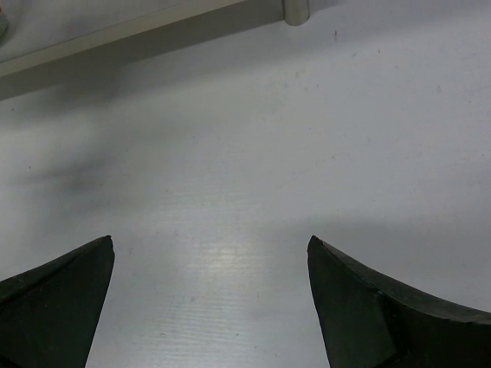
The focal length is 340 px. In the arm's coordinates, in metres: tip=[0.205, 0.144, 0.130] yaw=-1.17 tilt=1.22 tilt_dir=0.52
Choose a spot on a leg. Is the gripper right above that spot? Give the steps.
Leg: pixel (293, 19)
Going straight down, the gripper lands at: (268, 279)
Error right in the image: about 0.037 m
Error up in the image: about 0.241 m
Image right, in the arm's axes = (cos(yaw), sin(yaw)) = (cos(-1.17), sin(-1.17)) = (0.390, -0.921)
Image up, in the arm's axes = (-sin(yaw), cos(yaw)) = (0.921, 0.390)
Move = error right * image right + error up * image up = 0.037 * (0.390, -0.921) + 0.241 * (0.921, 0.390) = (0.236, 0.060) m
Target = tip + move = (0.205, 0.144) + (0.236, 0.060) = (0.441, 0.204) m
Length of the move = sqrt(0.236^2 + 0.060^2) = 0.244 m
Lined up (within 0.02 m)? 0.244 >= 0.02, so no
